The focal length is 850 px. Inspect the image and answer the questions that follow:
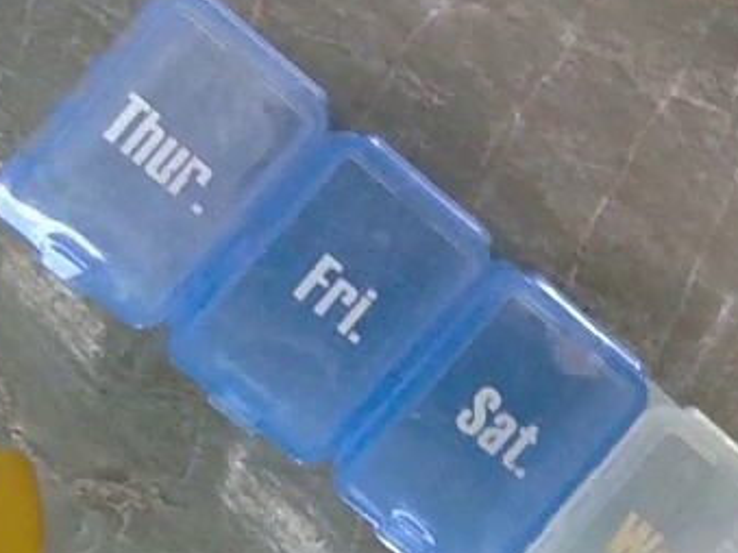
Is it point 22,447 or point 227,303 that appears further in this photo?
point 22,447

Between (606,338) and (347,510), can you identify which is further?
(347,510)

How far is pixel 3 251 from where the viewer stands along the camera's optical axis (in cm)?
13.5

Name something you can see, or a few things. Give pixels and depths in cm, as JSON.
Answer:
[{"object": "containers", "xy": [390, 336], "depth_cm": 11.8}]

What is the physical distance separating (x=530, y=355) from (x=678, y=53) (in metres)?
0.054

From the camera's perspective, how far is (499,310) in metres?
0.117

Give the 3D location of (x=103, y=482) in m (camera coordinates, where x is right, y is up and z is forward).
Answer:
(-0.040, -0.031, 0.140)

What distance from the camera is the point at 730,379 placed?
135mm

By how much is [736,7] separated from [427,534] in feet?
0.303

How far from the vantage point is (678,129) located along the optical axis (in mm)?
129

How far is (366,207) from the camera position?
115 mm

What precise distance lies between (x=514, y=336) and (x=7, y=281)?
0.253 ft

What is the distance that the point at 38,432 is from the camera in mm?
139

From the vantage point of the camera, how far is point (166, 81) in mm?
113

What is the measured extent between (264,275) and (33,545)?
0.040 meters

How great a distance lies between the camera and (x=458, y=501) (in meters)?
0.120

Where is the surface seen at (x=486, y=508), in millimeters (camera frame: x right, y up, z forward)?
(16, -32, 120)
